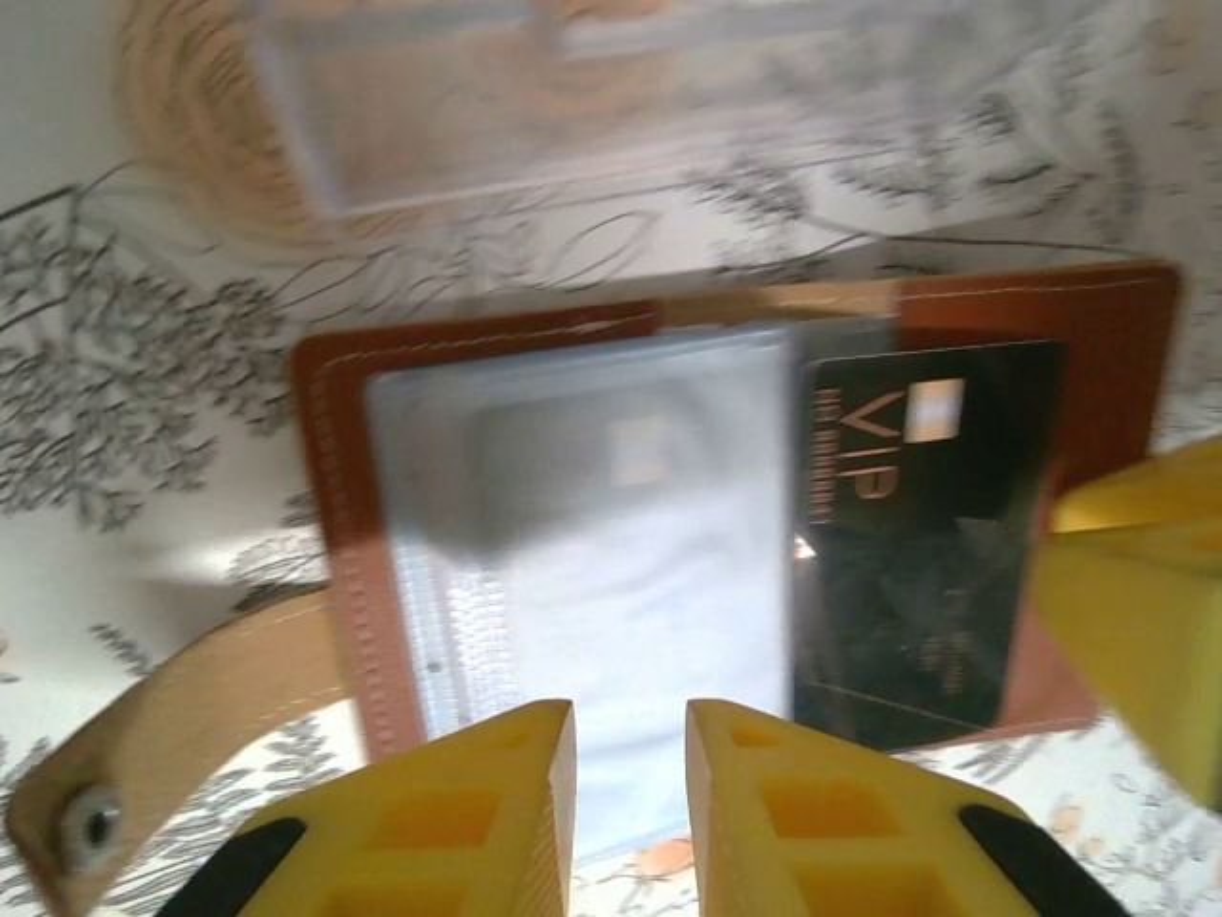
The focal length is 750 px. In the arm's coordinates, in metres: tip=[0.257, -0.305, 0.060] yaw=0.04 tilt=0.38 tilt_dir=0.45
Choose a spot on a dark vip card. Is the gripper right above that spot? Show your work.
Dark vip card: pixel (927, 440)
Going straight down, the gripper lands at: (559, 608)
Gap right in the image ≈ 0.066 m
Gap up in the image ≈ 0.024 m
Image right, in the arm's axes = (cos(yaw), sin(yaw)) = (cos(0.04), sin(0.04)) = (0.999, 0.040)
Image up, in the arm's axes = (-sin(yaw), cos(yaw)) = (-0.040, 0.999)
Move = gap right × image right + gap up × image up = 0.066 × (0.999, 0.040) + 0.024 × (-0.040, 0.999) = (0.065, 0.027) m
New position = tip + move = (0.257, -0.305) + (0.065, 0.027) = (0.322, -0.278) m
Length of the move = √(0.065² + 0.027²) = 0.070 m
Lined up (within 0.02 m)? 0.070 ≥ 0.02, so no
